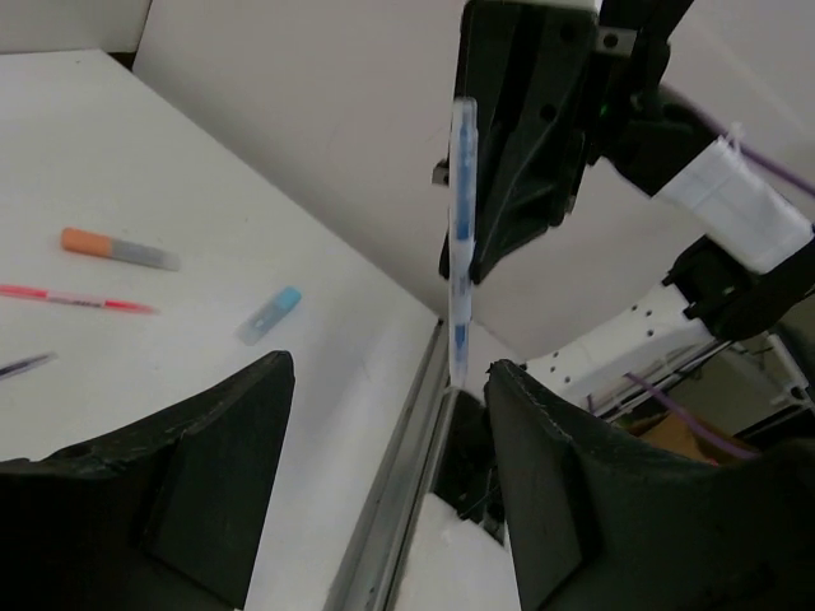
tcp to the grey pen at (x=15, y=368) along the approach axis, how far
Something like 5.5in.
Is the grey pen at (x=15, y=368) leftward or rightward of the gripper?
It's left for the grey pen at (x=15, y=368).
